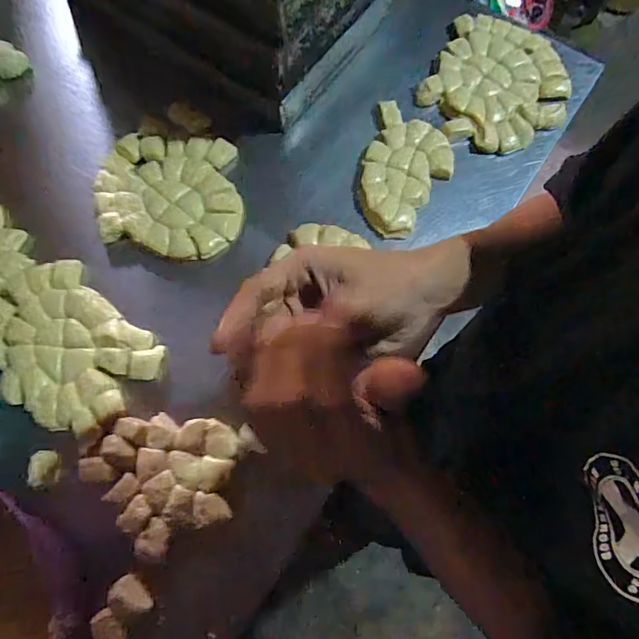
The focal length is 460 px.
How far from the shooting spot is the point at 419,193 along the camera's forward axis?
63.2 cm

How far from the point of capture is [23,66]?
71.7cm

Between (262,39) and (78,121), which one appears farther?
(78,121)

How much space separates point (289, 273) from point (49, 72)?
694mm

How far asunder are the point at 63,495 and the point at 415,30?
89.4 cm

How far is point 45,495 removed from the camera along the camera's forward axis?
1.708 ft

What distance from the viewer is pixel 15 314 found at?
599 millimetres

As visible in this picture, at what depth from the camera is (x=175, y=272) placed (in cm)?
64.1

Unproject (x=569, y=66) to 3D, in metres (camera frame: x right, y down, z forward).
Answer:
(0.384, -0.388, 0.695)

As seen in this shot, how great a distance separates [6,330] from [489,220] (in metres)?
0.643

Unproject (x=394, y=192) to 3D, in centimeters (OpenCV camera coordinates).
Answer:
(10.4, -17.4, 62.9)

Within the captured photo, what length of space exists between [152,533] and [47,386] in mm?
220

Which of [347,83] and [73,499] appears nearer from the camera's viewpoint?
[73,499]

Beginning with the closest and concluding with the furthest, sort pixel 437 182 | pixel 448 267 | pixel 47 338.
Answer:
pixel 448 267 < pixel 47 338 < pixel 437 182

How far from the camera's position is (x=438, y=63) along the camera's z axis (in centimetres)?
71.3

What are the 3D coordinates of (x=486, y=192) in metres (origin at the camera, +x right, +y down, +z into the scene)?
(0.240, -0.181, 0.648)

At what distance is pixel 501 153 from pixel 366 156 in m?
0.201

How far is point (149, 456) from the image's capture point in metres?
0.531

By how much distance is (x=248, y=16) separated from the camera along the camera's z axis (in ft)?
1.697

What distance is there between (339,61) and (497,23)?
0.840 feet

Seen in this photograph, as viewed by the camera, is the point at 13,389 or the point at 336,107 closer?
the point at 13,389

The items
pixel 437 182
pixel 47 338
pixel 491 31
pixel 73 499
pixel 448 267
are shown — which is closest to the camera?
pixel 448 267

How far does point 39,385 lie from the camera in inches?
22.44
